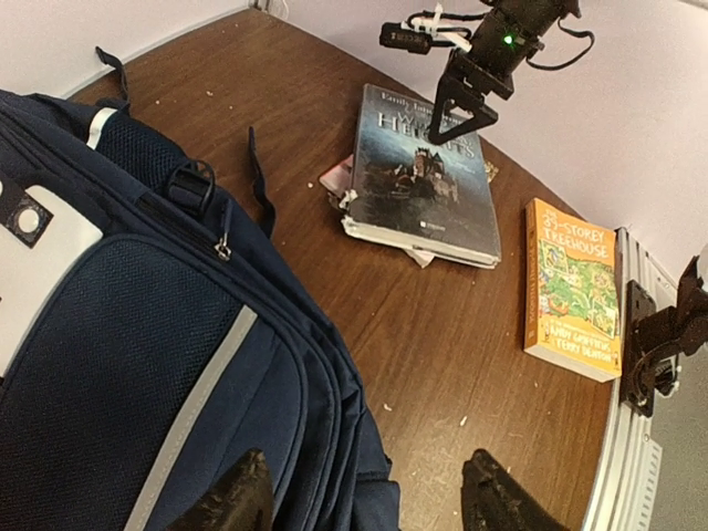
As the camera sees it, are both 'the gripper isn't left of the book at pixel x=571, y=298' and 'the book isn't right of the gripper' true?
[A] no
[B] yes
A
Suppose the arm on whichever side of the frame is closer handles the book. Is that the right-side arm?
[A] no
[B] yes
B
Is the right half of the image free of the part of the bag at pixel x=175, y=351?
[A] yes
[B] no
A
